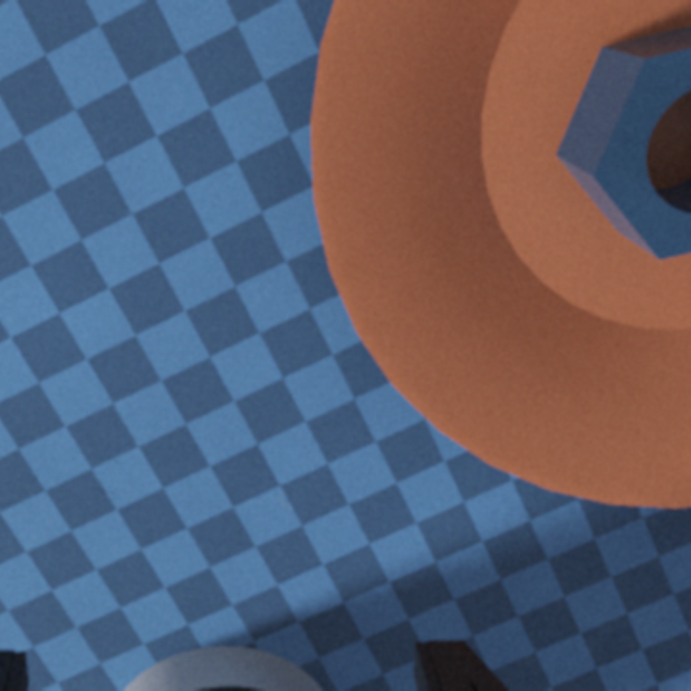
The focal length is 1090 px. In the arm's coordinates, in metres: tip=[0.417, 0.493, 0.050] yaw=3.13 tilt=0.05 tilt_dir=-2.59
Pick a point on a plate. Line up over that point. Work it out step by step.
Plate: at (540, 265)
Going straight down, the gripper lands at: (191, 347)
Offset right in the image ≈ 0.074 m
Offset up in the image ≈ 0.017 m
Image right, in the arm's axes = (cos(yaw), sin(yaw)) = (cos(3.13), sin(3.13)) = (-1.000, 0.012)
Image up, in the arm's axes = (-sin(yaw), cos(yaw)) = (-0.012, -1.000)
Move = offset right · image right + offset up · image up = 0.074 · (-1.000, 0.012) + 0.017 · (-0.012, -1.000) = (-0.074, -0.016) m
Goal = tip + move = (0.417, 0.493) + (-0.074, -0.016) = (0.343, 0.477) m
Distance to move = √((-0.074)² + (-0.016)²) = 0.076 m
Lined up before the move (within 0.02 m)? 0.076 ≥ 0.02, so no
